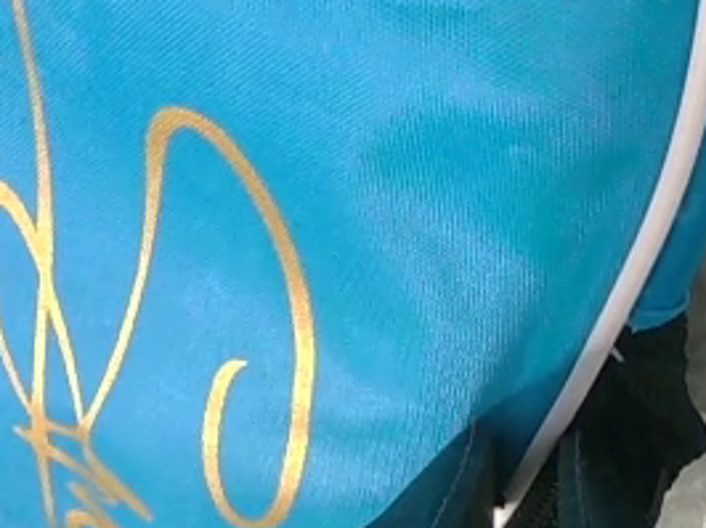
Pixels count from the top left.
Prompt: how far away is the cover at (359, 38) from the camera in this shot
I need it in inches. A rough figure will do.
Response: 5

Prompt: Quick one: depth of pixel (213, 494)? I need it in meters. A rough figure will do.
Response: 0.19

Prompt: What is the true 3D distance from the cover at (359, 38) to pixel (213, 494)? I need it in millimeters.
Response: 89

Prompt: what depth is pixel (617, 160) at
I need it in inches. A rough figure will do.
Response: 5

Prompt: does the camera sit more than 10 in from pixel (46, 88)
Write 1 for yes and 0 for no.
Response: 0

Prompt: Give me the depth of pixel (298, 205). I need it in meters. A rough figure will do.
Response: 0.15

